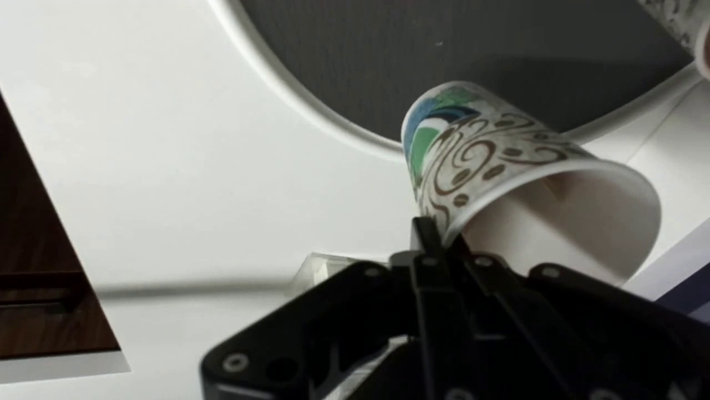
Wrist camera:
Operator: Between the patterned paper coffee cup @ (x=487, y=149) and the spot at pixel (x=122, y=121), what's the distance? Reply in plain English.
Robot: Measured in 3D, the distance from the patterned paper coffee cup @ (x=487, y=149) to the spot at pixel (x=122, y=121) is 0.29 m.
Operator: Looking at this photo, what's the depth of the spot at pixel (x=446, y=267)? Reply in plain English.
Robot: In this image, the depth of the spot at pixel (x=446, y=267) is roughly 0.12 m.
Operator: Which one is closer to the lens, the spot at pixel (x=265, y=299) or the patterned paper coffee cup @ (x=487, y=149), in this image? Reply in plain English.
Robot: Comparing the spot at pixel (x=265, y=299) with the patterned paper coffee cup @ (x=487, y=149), the nearer to the camera is the patterned paper coffee cup @ (x=487, y=149).
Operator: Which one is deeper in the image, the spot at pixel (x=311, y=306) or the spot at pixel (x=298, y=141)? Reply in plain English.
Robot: From the camera's viewpoint, the farther of the spot at pixel (x=298, y=141) and the spot at pixel (x=311, y=306) is the spot at pixel (x=298, y=141).
